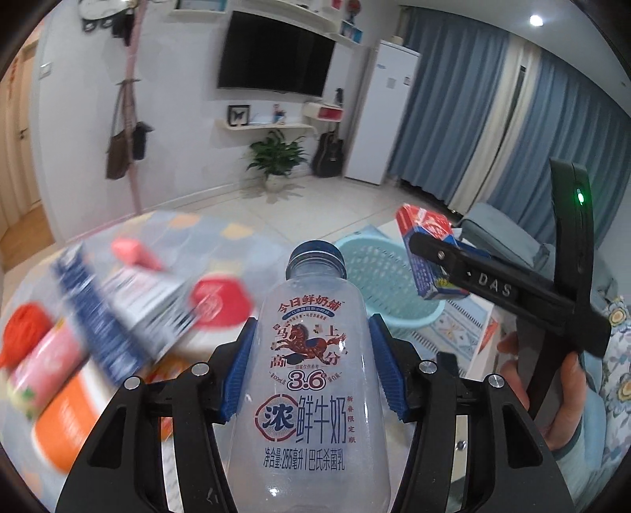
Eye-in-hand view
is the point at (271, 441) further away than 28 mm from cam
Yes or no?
Yes
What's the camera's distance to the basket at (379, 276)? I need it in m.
0.628 m
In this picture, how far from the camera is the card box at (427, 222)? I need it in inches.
8.2 in
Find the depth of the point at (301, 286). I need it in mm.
116 mm
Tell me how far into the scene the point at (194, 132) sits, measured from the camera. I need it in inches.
54.4 in
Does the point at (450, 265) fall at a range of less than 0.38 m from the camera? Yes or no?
Yes
